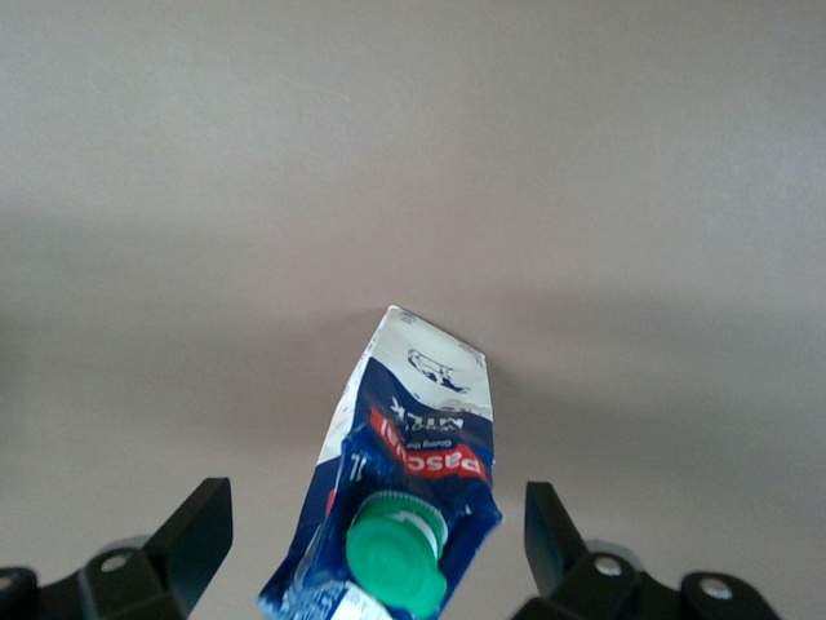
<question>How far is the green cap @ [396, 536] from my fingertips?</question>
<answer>1.5 centimetres</answer>
